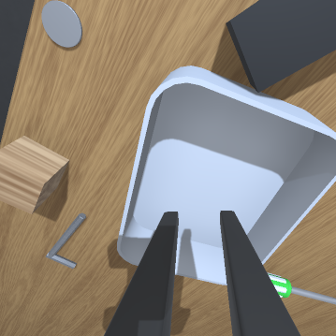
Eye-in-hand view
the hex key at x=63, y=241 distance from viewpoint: 9.6 in
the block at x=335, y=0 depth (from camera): 3.9 in
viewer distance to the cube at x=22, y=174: 6.5 in
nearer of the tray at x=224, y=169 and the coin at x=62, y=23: The coin
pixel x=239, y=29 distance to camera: 4.4 in
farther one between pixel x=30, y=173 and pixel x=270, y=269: Pixel x=270, y=269
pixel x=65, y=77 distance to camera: 6.5 in
